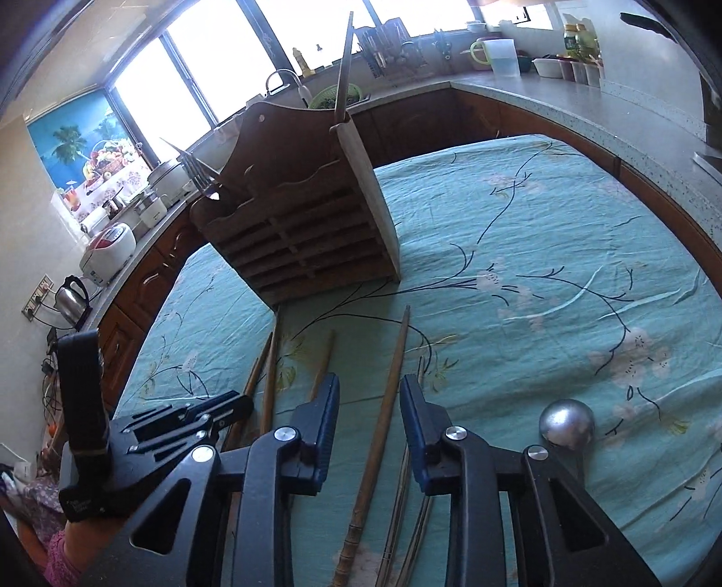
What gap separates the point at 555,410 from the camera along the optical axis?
0.402 feet

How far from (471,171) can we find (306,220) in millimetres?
248

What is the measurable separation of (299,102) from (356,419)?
1.700 metres

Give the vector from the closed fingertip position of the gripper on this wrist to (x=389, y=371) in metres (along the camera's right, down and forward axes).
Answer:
(0.014, 0.005, 0.057)

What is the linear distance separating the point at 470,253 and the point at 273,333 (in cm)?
19.5

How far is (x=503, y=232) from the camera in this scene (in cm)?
22.6

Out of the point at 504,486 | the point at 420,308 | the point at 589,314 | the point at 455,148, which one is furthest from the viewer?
the point at 455,148

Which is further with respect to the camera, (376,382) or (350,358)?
(350,358)

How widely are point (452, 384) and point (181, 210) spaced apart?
1528 mm

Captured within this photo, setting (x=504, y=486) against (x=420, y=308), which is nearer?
(x=504, y=486)

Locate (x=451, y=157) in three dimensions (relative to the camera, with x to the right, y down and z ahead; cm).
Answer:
(12.4, -22.5, 35.3)

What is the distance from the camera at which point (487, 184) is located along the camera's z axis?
0.286m

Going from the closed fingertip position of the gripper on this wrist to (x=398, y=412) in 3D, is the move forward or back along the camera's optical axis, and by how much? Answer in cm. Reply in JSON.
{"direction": "forward", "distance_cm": 3.5}

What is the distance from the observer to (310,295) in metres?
0.270

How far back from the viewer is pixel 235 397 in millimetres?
200

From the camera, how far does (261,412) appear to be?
20.3 centimetres

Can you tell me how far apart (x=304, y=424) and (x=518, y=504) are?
0.246 feet

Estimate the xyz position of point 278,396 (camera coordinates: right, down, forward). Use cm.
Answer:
(-7.1, 6.9, 20.7)

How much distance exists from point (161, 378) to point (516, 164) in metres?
0.558

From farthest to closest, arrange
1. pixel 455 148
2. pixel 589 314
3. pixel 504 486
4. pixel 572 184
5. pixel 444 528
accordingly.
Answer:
pixel 455 148 → pixel 572 184 → pixel 589 314 → pixel 444 528 → pixel 504 486

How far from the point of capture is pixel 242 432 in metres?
0.195

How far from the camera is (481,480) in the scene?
6.1cm

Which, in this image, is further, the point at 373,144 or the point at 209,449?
the point at 373,144

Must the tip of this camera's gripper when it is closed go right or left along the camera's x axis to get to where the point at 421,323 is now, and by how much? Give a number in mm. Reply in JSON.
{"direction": "right", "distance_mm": 39}

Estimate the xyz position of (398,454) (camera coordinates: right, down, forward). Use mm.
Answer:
(18, 84, 146)

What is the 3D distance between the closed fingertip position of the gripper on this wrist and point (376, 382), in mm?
57

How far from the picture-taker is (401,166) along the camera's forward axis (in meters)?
0.384
